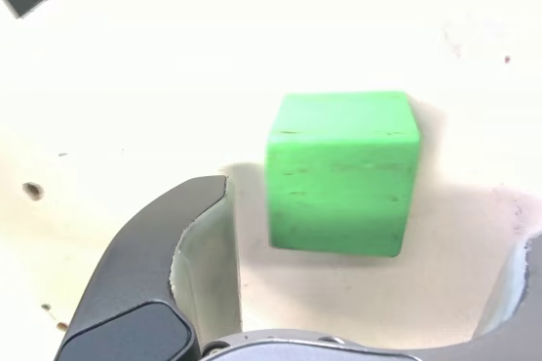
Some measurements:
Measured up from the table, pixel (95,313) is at 9.5 centimeters.
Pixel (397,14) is 0.0 centimeters above the table.
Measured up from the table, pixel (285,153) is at 4.0 centimeters.
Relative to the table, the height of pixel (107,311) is 9.5 centimeters.
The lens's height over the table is 13.6 centimeters.
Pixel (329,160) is 4.0 centimeters above the table.
